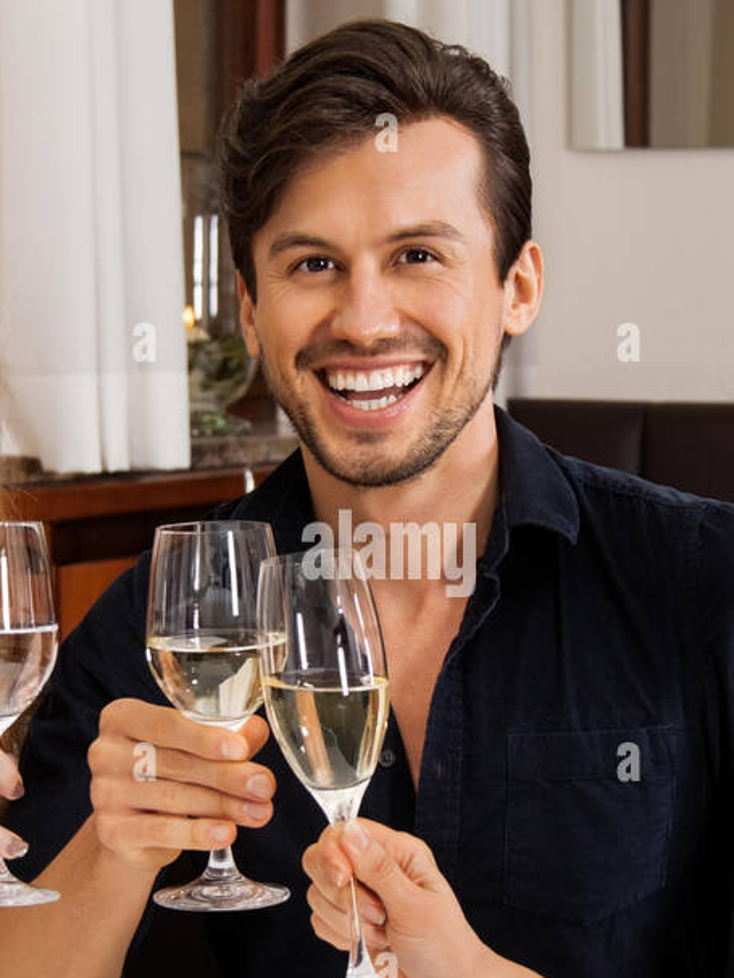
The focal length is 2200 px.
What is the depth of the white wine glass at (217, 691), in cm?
131.1
